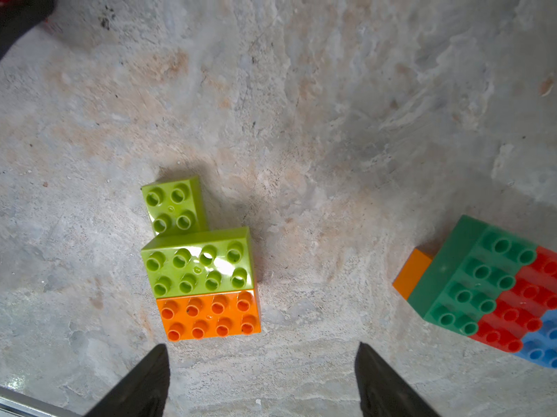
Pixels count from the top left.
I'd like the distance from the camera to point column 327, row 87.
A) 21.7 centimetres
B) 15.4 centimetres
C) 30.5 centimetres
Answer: B
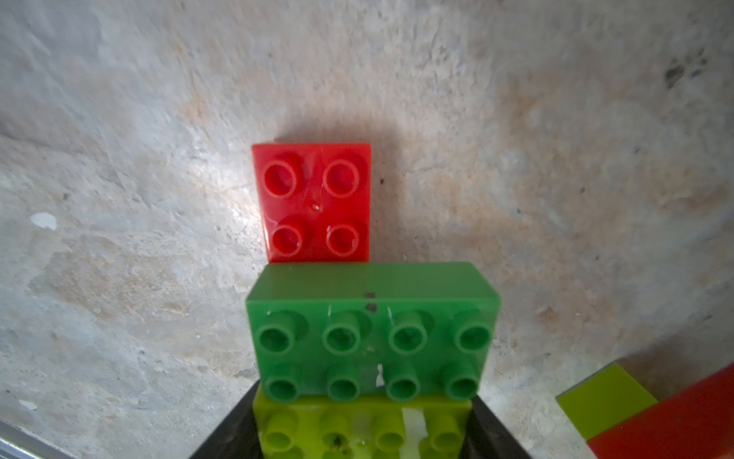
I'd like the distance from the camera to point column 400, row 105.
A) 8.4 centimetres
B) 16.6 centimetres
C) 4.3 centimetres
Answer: A
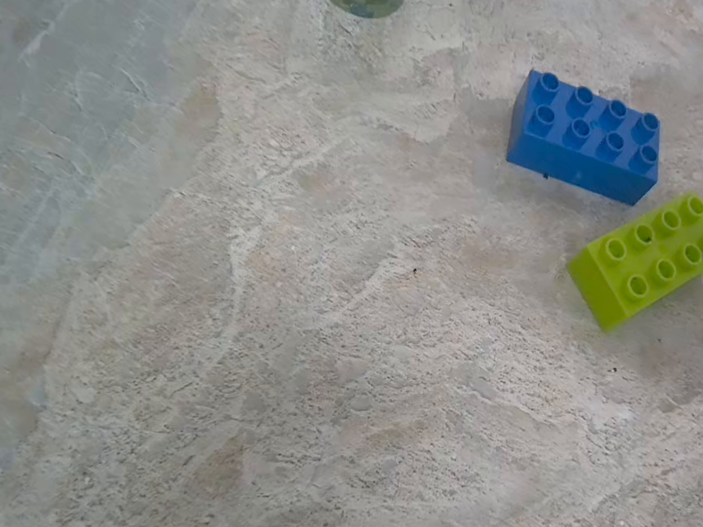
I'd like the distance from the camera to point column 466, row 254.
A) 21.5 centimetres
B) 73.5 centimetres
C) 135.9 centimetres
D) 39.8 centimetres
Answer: A
